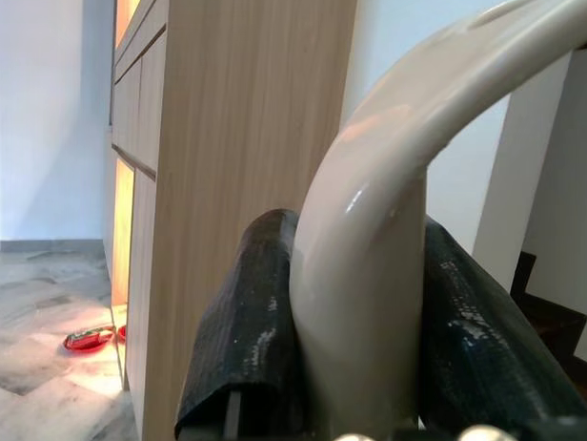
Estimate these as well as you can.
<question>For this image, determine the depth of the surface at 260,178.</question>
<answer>about 90.7 cm</answer>
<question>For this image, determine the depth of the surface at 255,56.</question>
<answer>about 84.4 cm</answer>
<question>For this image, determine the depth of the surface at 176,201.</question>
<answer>about 83.5 cm</answer>
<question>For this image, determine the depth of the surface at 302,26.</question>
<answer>about 87.3 cm</answer>
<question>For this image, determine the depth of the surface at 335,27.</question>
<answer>about 90.8 cm</answer>
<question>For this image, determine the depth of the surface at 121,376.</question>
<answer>about 134.4 cm</answer>
